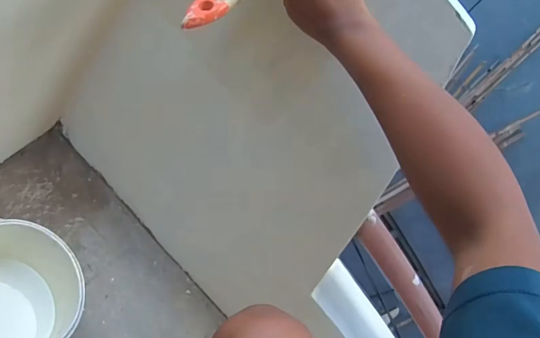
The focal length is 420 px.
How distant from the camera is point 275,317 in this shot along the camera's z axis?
16.06 inches

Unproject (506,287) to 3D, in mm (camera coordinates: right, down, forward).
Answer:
(151, 62, 220)

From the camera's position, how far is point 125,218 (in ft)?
2.594

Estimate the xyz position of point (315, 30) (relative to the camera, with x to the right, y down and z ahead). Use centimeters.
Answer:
(4.8, -13.0, 37.6)

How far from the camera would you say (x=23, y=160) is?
0.694 m

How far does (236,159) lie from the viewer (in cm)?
61.7

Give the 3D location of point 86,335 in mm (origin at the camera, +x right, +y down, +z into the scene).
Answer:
(-307, 279, 612)

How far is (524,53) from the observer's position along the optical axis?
2.020 meters

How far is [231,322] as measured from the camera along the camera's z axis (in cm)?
42.5

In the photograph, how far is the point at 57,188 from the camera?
2.346 ft

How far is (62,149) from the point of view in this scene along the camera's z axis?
0.766 m

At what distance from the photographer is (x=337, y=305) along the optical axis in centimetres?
71.2
